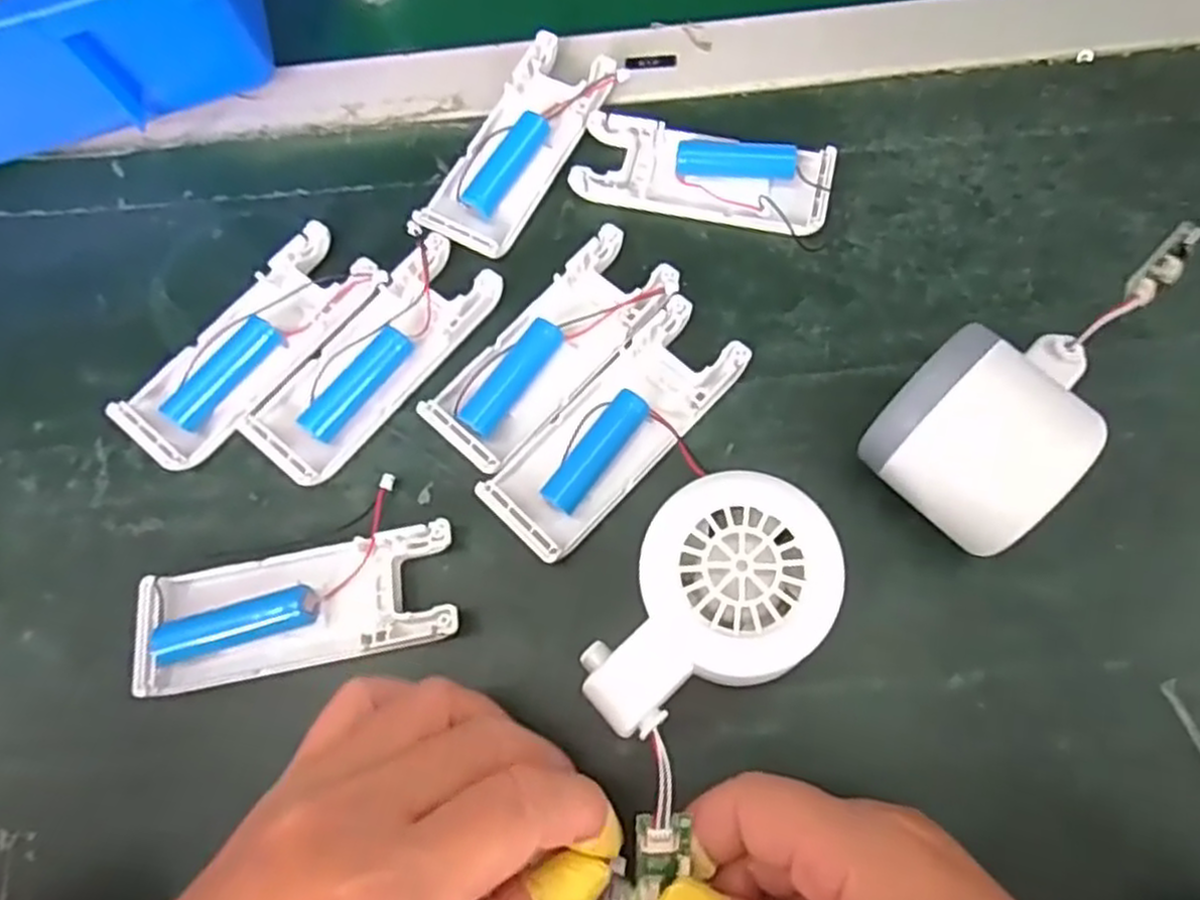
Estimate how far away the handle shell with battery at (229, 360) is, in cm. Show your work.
Edges: (152, 459), (370, 260)
Real size ≈ 11.4 cm
Apparent size = √((370 - 152)² + (459 - 260)²) = 295 px
Focal length ≈ 780 px
Depth = focal length · real size / apparent size = 780 · 11.4 / 295 = 30.1 cm
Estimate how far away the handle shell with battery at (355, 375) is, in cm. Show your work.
Edges: (491, 270), (288, 477)
Real size ≈ 11.1 cm
Apparent size = √((491 - 288)² + (477 - 270)²) = 290 px
Depth = focal length · real size / apparent size = 780 · 11.1 / 290 = 29.9 cm
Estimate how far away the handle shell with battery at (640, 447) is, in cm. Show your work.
Edges: (529, 548), (736, 340)
Real size ≈ 10.7 cm
Apparent size = √((736 - 529)² + (548 - 340)²) = 293 px
Depth = focal length · real size / apparent size = 780 · 10.7 / 293 = 28.5 cm
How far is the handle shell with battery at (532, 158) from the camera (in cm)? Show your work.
Edges: (603, 56), (469, 249)
Real size ≈ 10.0 cm
Apparent size = √((603 - 469)² + (249 - 56)²) = 235 px
Depth = focal length · real size / apparent size = 780 · 10.0 / 235 = 33.2 cm
